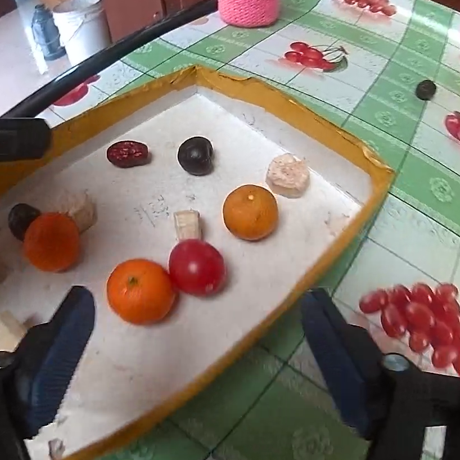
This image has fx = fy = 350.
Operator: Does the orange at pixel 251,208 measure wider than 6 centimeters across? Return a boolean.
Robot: False
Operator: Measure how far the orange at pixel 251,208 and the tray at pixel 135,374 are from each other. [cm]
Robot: 10.9 centimeters
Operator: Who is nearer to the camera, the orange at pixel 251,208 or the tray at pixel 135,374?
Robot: The tray is nearer the lens.
